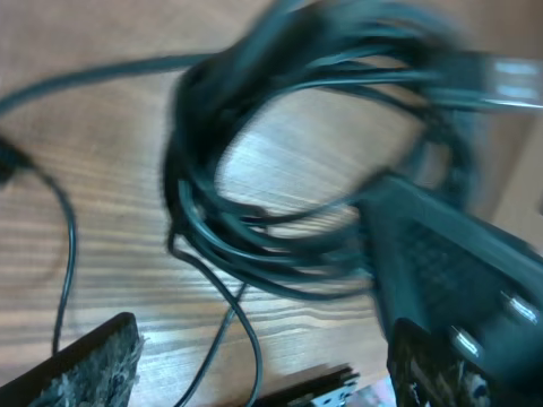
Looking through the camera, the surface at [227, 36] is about 23.4 centimeters away.
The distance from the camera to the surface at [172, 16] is 20.7 centimeters.
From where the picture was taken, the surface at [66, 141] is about 19.3 centimeters away.
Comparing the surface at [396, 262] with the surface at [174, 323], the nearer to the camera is the surface at [396, 262].
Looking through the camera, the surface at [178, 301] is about 28.0 centimeters away.
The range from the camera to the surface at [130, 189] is 22.5 centimeters.
